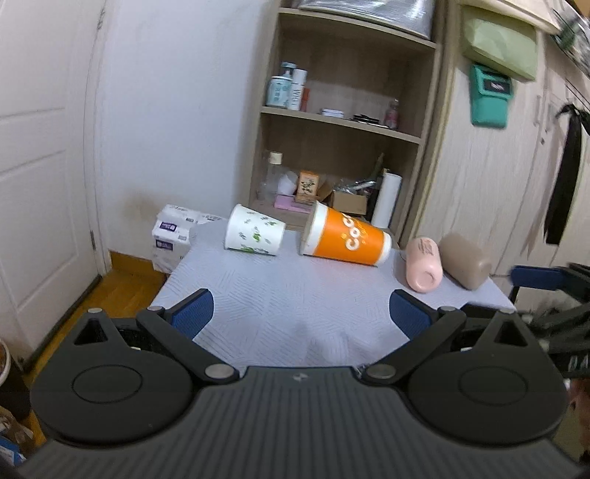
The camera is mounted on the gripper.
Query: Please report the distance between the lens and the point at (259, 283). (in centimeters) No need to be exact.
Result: It's about 36 centimeters away.
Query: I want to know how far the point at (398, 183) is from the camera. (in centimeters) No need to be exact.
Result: 81 centimeters.
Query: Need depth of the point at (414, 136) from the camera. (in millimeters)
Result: The point at (414, 136) sits about 704 millimeters away.
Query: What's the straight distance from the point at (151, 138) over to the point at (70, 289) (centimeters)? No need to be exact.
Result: Estimated: 81 centimeters.
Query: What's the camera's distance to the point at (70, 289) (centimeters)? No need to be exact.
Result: About 94 centimeters.
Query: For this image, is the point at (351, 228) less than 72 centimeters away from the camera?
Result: yep
